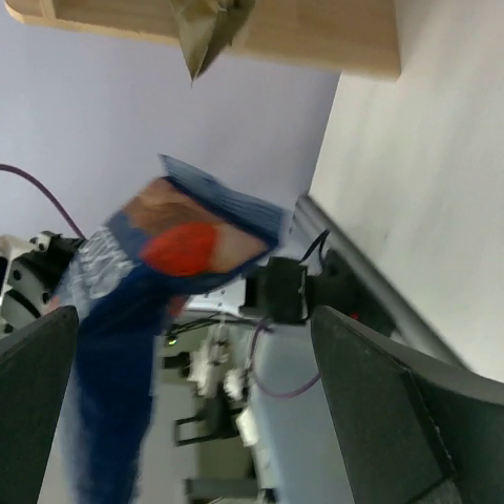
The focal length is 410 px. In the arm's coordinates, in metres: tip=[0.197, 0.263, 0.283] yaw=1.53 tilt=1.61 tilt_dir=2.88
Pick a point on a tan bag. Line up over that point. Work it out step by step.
Tan bag: at (209, 23)
Going straight down, the gripper lands: right of the picture
Offset right in the picture ≈ 0.046 m, ignoring height (the point only appears left of the landing spot because of the viewpoint)
Offset up in the picture ≈ 0.360 m
Picture right, in the arm's axes = (cos(yaw), sin(yaw)) = (cos(1.53), sin(1.53)) = (0.041, 0.999)
Picture up, in the arm's axes = (-sin(yaw), cos(yaw)) = (-0.999, 0.041)
Move = offset right · picture right + offset up · picture up = 0.046 · (0.041, 0.999) + 0.360 · (-0.999, 0.041) = (-0.358, 0.061) m
New position = tip + move = (0.197, 0.263) + (-0.358, 0.061) = (-0.161, 0.324) m
Distance to move = √((-0.358)² + 0.061²) = 0.363 m
Lined up already (within 0.02 m)? 0.363 ≥ 0.02, so no
